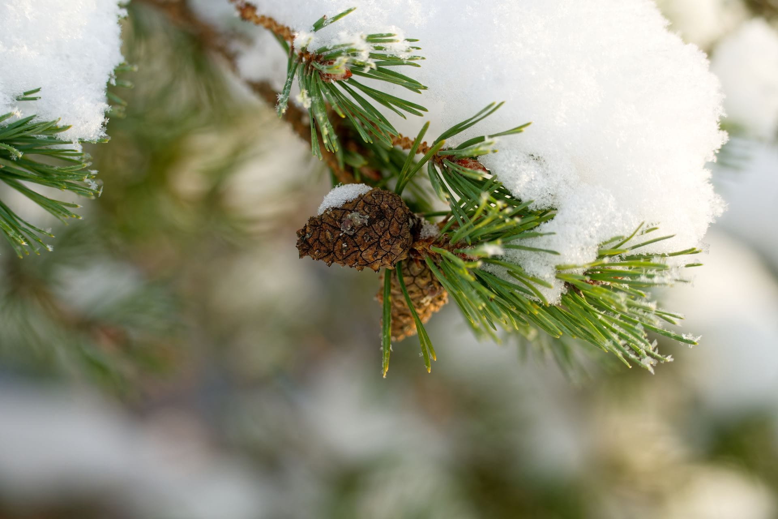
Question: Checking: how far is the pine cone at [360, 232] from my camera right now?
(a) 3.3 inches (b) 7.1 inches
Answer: b

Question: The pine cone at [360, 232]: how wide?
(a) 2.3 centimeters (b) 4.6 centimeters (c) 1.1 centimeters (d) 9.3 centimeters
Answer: a

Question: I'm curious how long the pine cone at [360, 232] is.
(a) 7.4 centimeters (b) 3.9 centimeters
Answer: b

